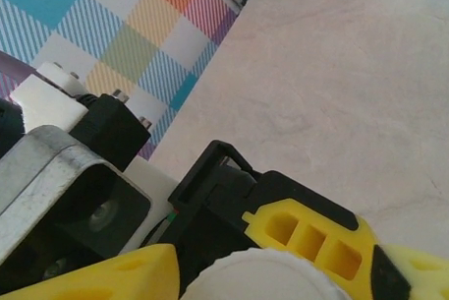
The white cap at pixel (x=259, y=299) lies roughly 1.5 cm from the fingertips.
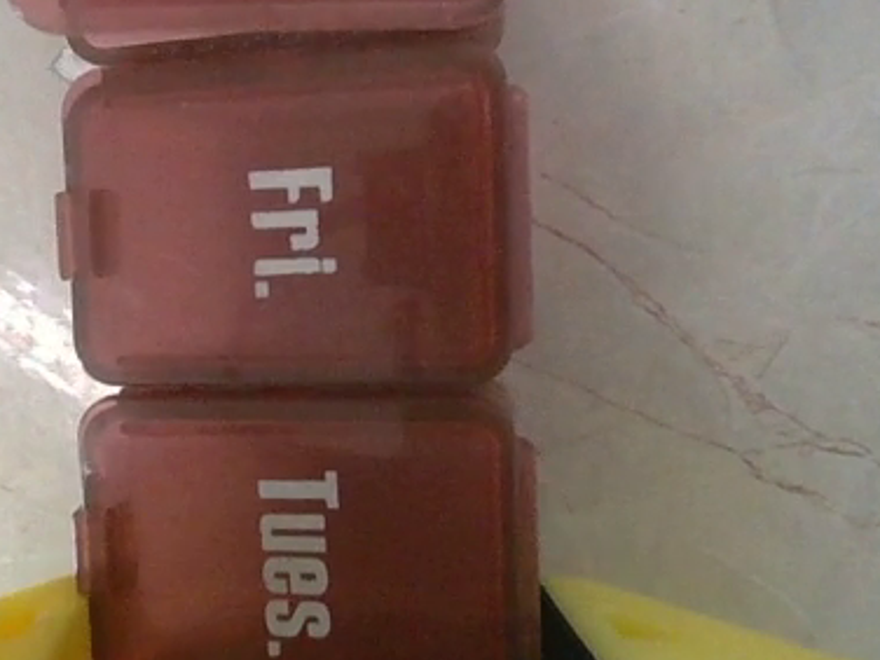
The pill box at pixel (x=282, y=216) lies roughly 4.3 cm from the fingertips.
